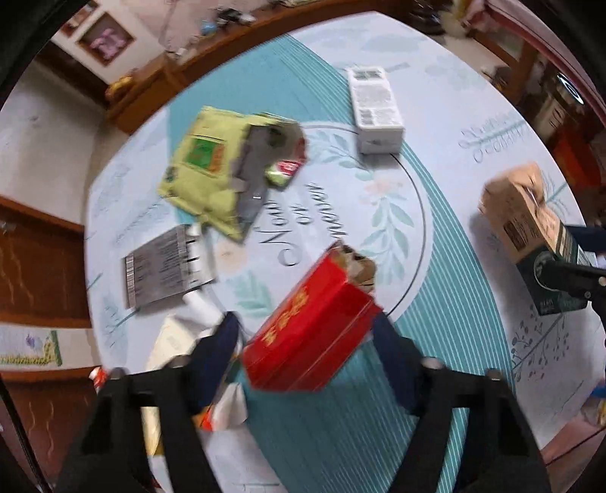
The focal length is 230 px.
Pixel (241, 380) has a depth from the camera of 17.1 centimetres.
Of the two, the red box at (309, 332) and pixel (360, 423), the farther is pixel (360, 423).
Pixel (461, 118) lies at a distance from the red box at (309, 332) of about 23.6 centimetres.
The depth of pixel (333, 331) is 11.6 centimetres.
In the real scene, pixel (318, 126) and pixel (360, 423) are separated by 25.6 centimetres, point to point.
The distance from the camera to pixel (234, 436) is 16.3 centimetres.
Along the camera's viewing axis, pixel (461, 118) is 15.8 centimetres out.
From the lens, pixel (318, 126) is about 19.3 centimetres away.
